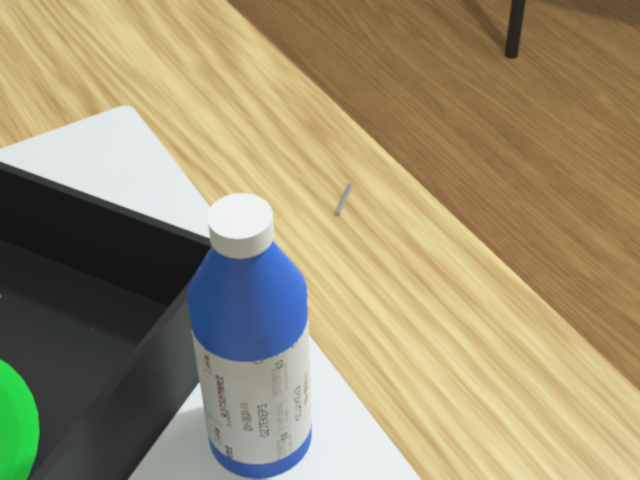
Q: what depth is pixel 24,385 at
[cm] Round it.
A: 62 cm.
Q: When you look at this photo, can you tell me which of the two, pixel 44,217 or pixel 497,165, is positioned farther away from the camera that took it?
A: Pixel 497,165.
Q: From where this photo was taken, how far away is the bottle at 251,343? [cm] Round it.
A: 51 cm.
